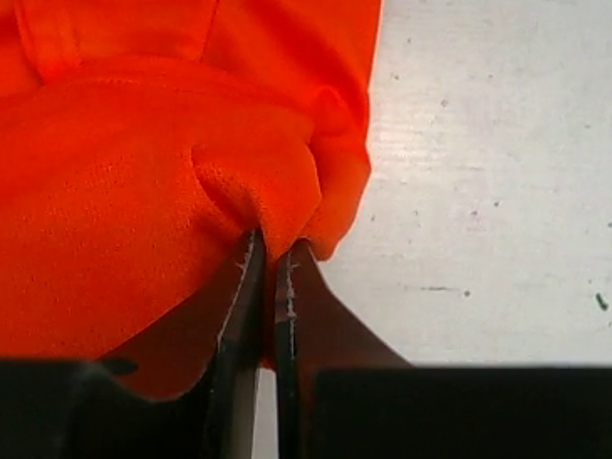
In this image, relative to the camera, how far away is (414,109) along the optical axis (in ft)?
0.933

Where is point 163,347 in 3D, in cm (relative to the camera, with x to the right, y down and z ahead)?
(-1.8, 1.5, 8.4)

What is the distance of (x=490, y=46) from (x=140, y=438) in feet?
0.910

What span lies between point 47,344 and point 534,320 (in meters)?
0.205

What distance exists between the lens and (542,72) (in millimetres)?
290

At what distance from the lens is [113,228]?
0.156m

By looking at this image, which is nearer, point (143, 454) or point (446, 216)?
point (143, 454)

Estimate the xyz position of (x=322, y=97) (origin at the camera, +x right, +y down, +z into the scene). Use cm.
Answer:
(0.7, -5.3, 26.3)

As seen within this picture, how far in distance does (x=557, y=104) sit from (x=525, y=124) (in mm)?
18

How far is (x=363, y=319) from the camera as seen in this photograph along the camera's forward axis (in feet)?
0.931

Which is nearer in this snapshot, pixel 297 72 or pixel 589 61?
pixel 297 72

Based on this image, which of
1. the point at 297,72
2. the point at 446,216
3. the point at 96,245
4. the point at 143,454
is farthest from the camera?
the point at 446,216

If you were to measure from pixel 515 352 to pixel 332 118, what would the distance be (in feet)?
0.427

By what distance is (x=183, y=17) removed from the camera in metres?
0.254

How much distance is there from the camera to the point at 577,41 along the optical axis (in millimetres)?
292

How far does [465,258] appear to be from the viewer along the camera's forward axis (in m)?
0.288

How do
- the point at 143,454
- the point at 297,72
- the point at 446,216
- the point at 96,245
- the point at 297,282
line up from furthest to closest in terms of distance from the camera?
the point at 446,216 → the point at 297,72 → the point at 96,245 → the point at 297,282 → the point at 143,454

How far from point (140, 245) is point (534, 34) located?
0.709 feet

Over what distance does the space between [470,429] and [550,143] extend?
282 mm

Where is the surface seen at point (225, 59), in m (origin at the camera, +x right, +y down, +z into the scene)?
(-0.032, -0.067, 0.255)

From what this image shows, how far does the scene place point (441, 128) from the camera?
0.938ft

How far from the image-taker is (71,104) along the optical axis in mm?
223

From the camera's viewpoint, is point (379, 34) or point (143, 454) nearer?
point (143, 454)
